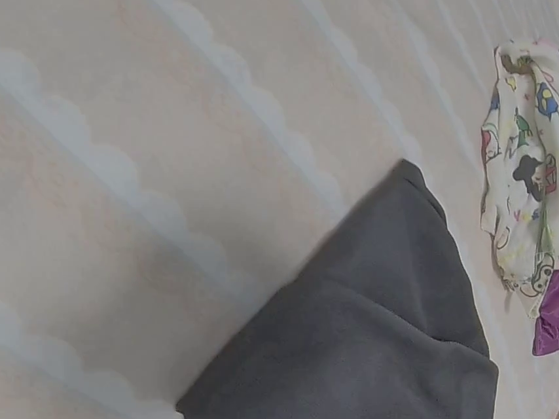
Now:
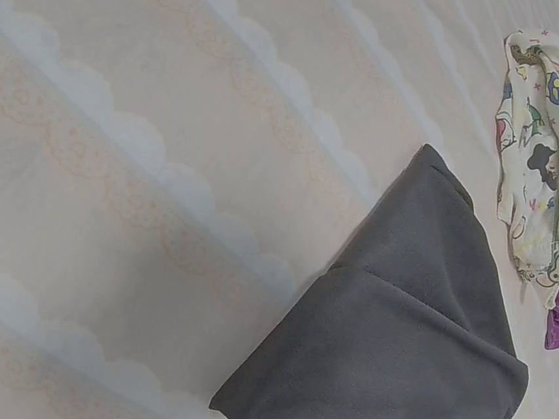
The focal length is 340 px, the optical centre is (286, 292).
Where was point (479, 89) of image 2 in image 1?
[464, 101]
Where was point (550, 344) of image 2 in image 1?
[538, 351]
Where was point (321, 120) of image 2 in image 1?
[293, 141]
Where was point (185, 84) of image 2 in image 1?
[158, 112]
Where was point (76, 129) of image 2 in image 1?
[56, 160]
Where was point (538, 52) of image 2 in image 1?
[529, 61]
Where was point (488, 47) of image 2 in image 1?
[476, 57]
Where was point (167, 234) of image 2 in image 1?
[141, 255]
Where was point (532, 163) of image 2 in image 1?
[517, 175]
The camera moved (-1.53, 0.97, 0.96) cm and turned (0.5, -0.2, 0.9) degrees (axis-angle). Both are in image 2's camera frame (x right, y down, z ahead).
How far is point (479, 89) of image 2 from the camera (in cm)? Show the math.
In image 1: (464, 101)
Lens distortion: too large to triangulate
Estimated depth ≈ 25.5 cm
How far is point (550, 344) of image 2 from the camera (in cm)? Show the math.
In image 1: (538, 351)
Lens distortion: too large to triangulate
Estimated depth ≈ 47.0 cm
